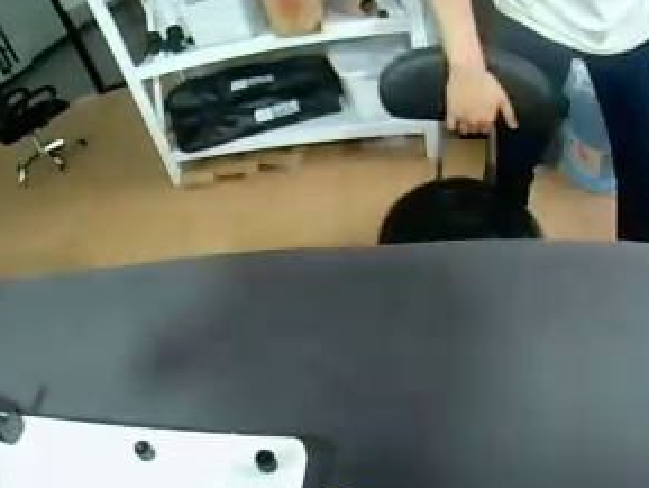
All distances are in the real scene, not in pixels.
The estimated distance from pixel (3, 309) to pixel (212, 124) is 1.65 meters.
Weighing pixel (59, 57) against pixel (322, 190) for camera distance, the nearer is pixel (322, 190).
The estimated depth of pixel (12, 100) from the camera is 2.69 meters.
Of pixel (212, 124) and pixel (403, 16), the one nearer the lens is pixel (403, 16).
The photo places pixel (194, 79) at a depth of 2.04 meters.
